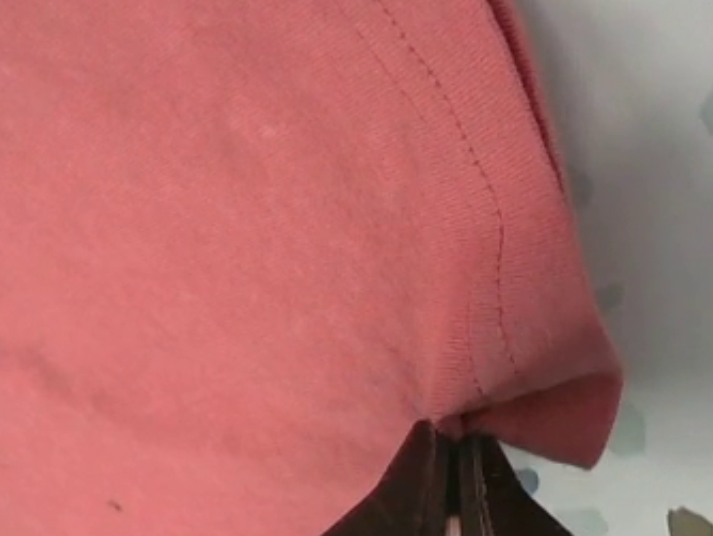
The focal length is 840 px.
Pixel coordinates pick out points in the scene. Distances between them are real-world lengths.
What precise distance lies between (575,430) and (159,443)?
0.314 ft

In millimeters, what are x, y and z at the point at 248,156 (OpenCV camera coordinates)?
(-18, -18, 147)

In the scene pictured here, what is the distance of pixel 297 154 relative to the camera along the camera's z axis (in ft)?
0.470

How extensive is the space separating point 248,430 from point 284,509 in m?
0.022

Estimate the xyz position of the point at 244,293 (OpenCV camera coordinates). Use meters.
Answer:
(-0.020, 0.005, 0.161)

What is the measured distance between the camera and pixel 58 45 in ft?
0.502

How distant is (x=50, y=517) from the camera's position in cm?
22.4

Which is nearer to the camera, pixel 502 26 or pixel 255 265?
pixel 502 26

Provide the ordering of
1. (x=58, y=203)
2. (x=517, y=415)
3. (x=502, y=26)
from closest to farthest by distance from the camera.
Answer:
(x=502, y=26), (x=517, y=415), (x=58, y=203)

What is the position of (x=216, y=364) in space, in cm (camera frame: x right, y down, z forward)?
(-2.8, 1.9, 17.2)

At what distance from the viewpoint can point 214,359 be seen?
17.2cm

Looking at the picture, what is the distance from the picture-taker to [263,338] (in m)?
0.164

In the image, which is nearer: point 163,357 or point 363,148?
point 363,148

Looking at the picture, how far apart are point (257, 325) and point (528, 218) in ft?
0.195

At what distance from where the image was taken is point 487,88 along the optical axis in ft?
0.408

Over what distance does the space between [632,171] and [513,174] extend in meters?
0.018

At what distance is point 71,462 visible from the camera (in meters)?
0.208

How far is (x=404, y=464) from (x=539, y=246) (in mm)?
41

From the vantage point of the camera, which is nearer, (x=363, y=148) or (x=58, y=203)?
(x=363, y=148)

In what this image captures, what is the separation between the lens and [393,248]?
0.470 ft

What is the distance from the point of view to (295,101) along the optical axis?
139mm

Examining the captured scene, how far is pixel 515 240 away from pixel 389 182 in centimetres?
2.3

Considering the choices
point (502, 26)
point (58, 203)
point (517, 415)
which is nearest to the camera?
point (502, 26)
